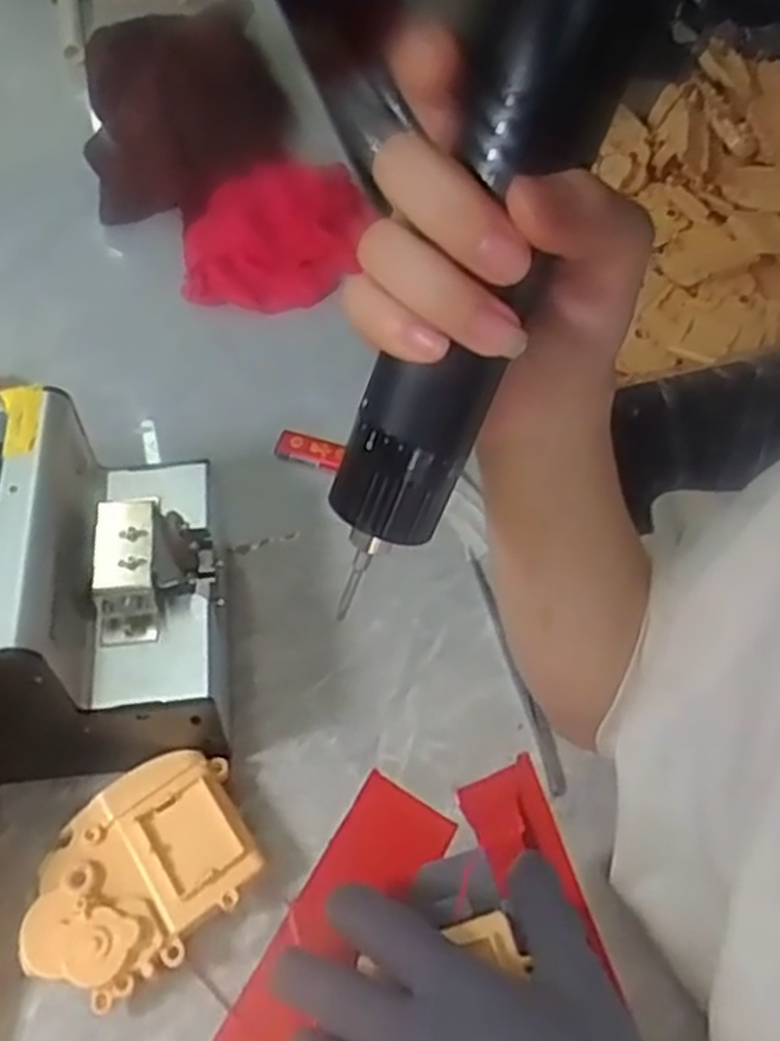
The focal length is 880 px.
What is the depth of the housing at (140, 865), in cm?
38.3
